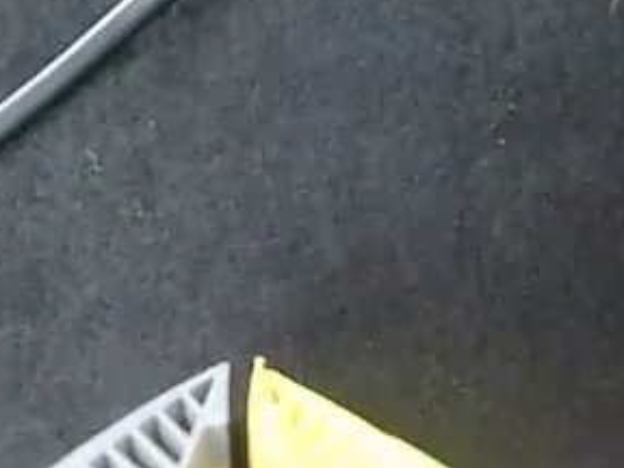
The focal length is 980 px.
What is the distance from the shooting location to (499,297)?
137 millimetres

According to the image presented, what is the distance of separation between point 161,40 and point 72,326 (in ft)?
0.143

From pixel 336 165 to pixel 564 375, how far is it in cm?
4.3

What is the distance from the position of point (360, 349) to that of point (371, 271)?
1.1cm

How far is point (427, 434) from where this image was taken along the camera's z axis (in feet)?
0.445

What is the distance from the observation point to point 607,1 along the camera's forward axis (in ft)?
0.459

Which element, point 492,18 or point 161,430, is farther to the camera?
point 492,18

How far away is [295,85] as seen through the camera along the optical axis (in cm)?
14.2

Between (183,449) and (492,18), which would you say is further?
(492,18)

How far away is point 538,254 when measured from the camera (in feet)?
0.450

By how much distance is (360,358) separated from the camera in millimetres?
137

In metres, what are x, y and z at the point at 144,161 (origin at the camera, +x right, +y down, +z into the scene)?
(-0.024, -0.011, 0.143)

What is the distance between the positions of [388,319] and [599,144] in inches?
1.50

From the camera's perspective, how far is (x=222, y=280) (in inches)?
5.51

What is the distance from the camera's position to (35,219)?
143 mm

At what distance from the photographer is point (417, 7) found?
0.466 ft

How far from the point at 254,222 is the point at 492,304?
0.116 feet

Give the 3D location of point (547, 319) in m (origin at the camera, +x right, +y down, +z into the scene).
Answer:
(0.032, 0.012, 0.136)

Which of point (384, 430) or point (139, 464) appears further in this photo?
point (384, 430)

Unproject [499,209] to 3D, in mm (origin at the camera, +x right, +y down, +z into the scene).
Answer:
(26, -3, 138)
